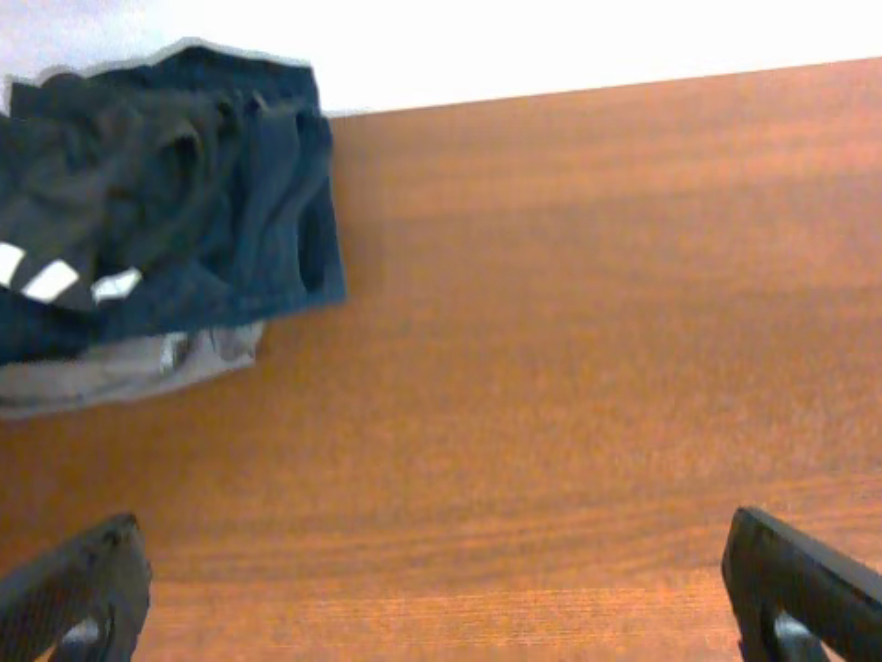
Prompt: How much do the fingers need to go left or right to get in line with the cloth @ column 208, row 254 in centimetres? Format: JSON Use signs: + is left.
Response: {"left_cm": 14.2}

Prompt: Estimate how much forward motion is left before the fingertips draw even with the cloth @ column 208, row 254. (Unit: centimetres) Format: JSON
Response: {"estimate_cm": 27.6}

